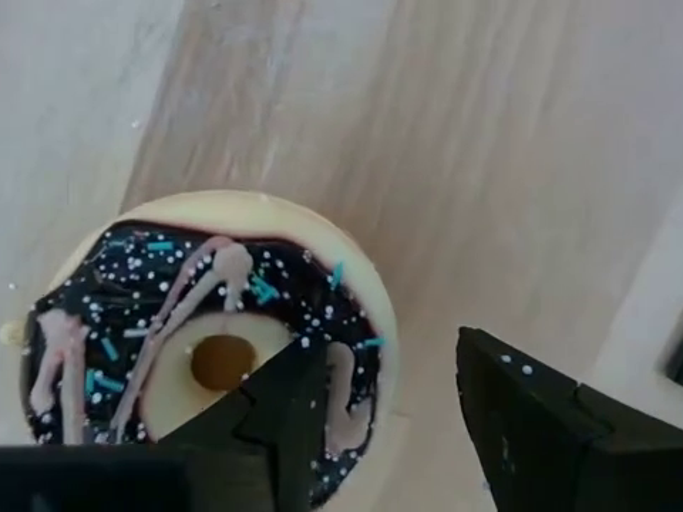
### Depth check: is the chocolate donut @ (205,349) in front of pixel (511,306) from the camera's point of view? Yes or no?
Yes

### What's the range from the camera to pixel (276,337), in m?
Approximately 0.09 m.

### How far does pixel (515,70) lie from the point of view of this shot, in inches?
Depth: 5 in.

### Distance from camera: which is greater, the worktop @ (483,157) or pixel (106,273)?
Looks like the worktop @ (483,157).

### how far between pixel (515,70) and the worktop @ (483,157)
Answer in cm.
Approximately 2 cm.

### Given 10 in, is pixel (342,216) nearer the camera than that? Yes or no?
Yes

